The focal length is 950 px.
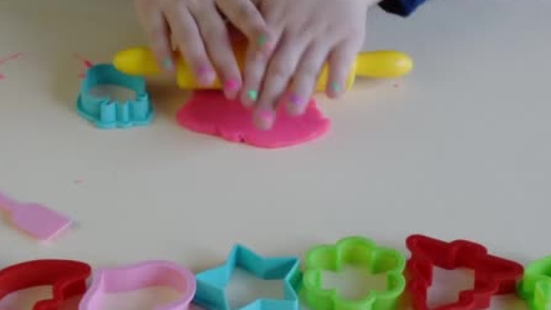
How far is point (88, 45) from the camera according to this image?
71cm

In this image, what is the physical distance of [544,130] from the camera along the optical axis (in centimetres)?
63

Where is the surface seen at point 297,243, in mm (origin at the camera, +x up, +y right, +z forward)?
(-49, 12, 531)

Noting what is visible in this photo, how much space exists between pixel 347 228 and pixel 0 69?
29 centimetres

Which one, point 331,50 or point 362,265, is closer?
point 362,265

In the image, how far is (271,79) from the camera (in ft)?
2.05

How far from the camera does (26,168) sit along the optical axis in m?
0.58

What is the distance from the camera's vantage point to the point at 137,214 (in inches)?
21.6

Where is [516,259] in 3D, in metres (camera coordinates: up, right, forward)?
(-0.06, 0.13, 0.52)

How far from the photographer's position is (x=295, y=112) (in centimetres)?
61

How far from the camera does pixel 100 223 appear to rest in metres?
0.54

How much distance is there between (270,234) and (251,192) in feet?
0.13

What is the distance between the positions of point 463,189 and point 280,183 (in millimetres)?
109

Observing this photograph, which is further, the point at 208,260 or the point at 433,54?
the point at 433,54

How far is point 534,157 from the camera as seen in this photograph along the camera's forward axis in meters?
0.60

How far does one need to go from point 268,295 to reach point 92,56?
270 millimetres

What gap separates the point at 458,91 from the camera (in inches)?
26.2

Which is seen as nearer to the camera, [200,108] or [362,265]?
[362,265]

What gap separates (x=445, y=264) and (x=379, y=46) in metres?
0.24

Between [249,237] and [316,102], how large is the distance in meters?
0.15

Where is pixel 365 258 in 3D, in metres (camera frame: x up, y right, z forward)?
(-0.06, 0.05, 0.52)
